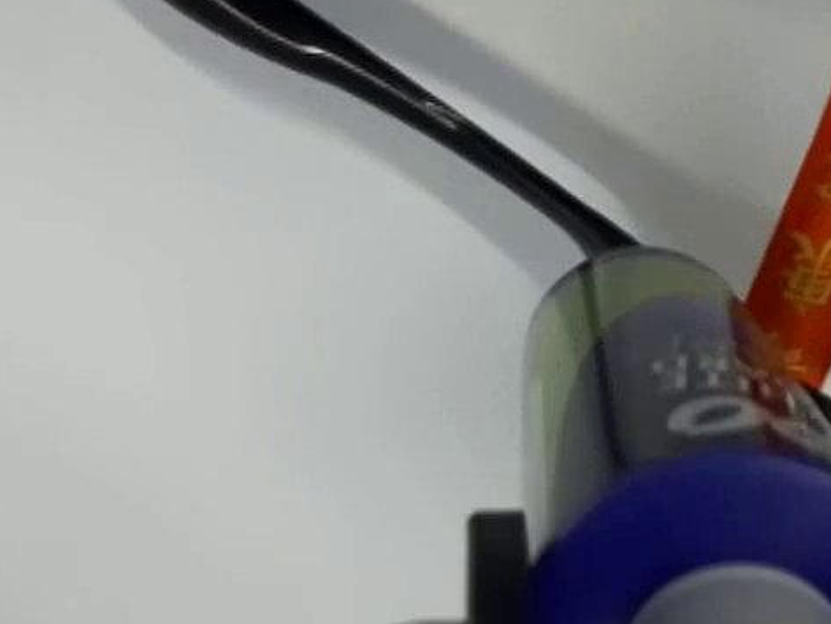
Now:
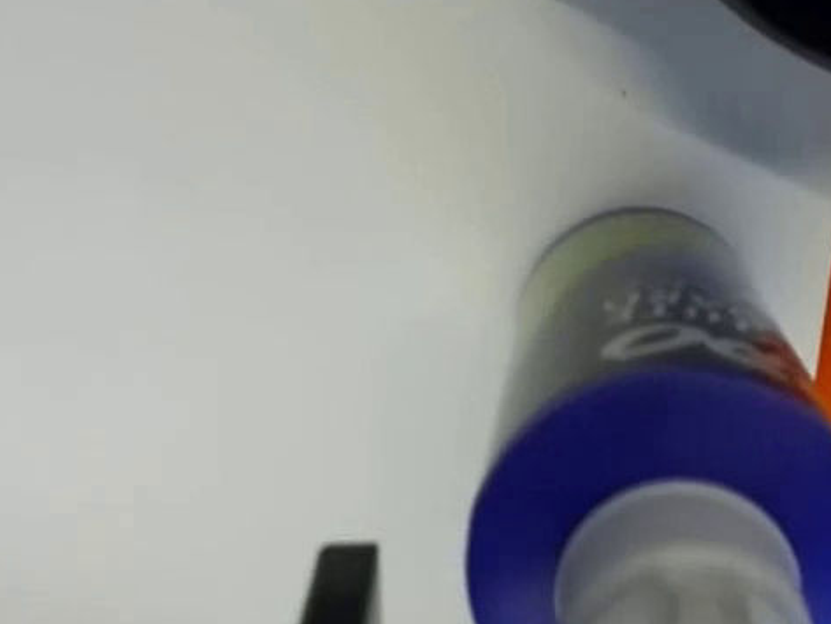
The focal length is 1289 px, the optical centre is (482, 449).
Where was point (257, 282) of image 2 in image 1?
[219, 399]
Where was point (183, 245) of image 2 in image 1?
[168, 357]
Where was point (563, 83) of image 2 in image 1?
[490, 320]
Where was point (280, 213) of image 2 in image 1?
[250, 354]
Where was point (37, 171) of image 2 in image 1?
[68, 271]
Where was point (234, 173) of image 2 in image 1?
[222, 315]
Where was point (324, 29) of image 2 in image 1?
[318, 230]
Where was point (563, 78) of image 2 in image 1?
[491, 316]
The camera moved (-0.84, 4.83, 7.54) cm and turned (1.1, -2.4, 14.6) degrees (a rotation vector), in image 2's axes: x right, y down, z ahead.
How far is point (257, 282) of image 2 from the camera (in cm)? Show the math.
Same point in image 1: (219, 399)
Lens distortion: small
Without the rotation = (219, 399) rotated by (-1.1, 2.4, -14.6) degrees = (273, 484)
Disparity in y = 484 - 282 = 202 px
Pixels from centre = 484 - 449 = 35 px
Depth = (focal length × move down - pixels from centre × move ahead) / disparity = (1289 × 4.83 - 35 × 7.54) / 202 = (6225.87 - 263.9) / 202 = 5961.97 / 202 = 29.5 cm
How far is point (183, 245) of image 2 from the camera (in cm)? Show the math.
Same point in image 1: (168, 357)
Lens distortion: small
Without the rotation = (168, 357) rotated by (-1.1, 2.4, -14.6) degrees = (215, 457)
Disparity in y = 457 - 245 = 212 px
Pixels from centre = 457 - 449 = 8 px
Depth = (focal length × move down - pixels from centre × move ahead) / disparity = (1289 × 4.83 - 8 × 7.54) / 212 = (6225.87 - 60.32) / 212 = 6165.55 / 212 = 29.1 cm
